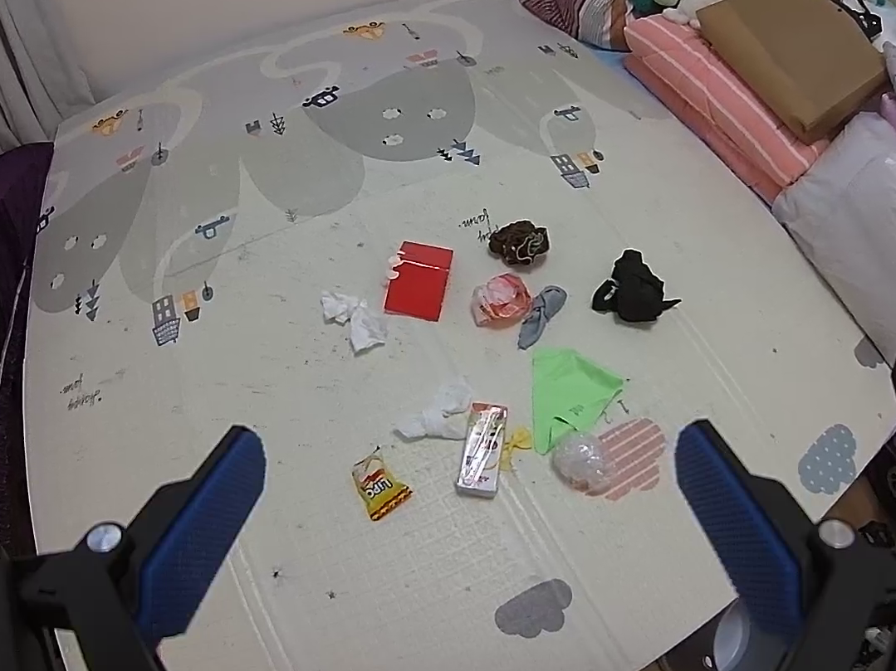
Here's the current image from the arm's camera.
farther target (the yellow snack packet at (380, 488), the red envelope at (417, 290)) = red envelope
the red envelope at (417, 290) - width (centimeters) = 8.0
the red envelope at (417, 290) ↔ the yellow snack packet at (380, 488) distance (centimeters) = 31.2
